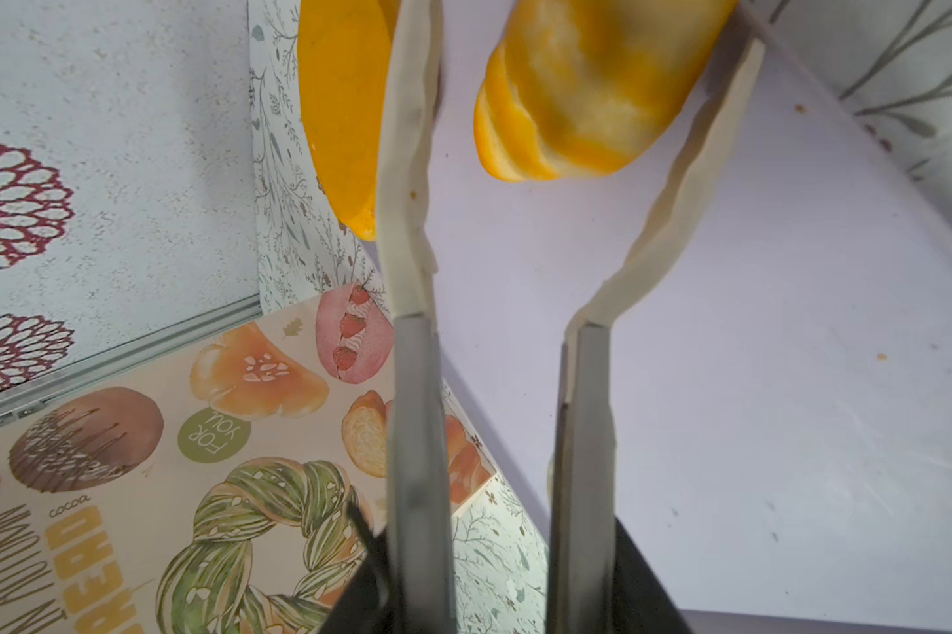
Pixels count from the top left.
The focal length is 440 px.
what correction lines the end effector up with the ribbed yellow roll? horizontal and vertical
You'd go 0.027 metres to the right and 0.093 metres up.
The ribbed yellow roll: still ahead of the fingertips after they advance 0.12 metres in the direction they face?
No.
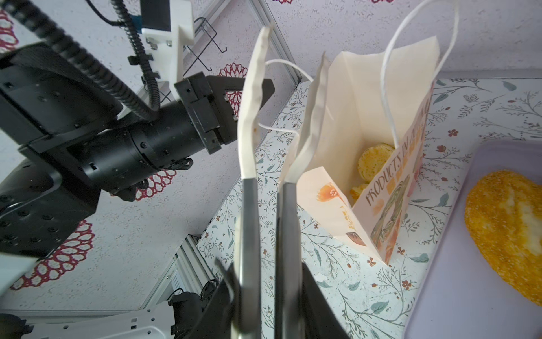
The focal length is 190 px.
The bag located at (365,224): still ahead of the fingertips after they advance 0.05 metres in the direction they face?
Yes.
